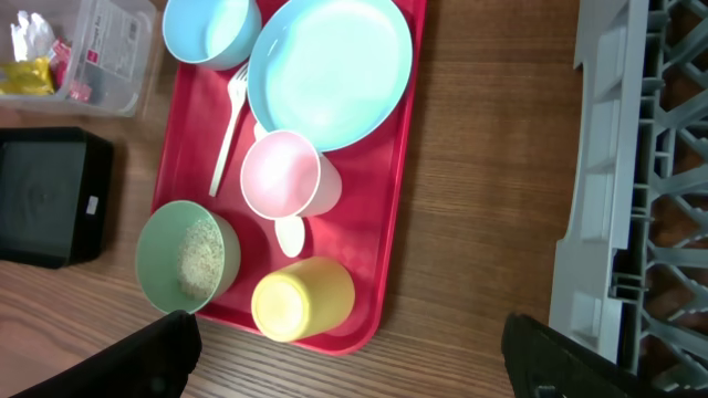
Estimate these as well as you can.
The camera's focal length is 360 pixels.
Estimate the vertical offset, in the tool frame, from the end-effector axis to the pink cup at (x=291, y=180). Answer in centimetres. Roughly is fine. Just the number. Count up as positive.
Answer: -6
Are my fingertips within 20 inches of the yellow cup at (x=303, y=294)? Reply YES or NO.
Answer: YES
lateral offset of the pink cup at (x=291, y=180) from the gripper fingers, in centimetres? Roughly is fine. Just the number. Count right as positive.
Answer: -6
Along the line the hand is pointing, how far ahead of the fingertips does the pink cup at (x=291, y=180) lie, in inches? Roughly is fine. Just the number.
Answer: 10
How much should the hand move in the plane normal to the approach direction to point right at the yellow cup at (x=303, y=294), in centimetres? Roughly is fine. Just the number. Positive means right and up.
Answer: (-4, -12)
